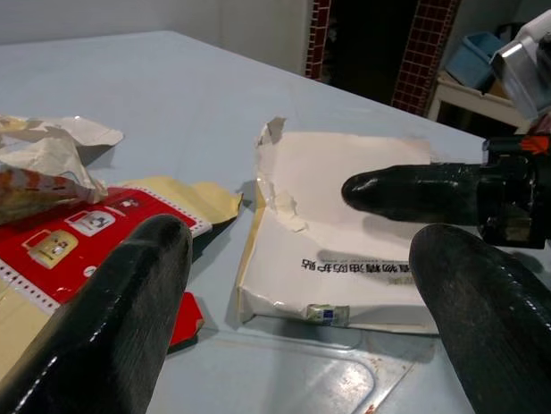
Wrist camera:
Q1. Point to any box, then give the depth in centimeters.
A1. [344, 234], 21.5 cm

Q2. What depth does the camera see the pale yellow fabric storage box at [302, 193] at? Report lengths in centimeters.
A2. not visible

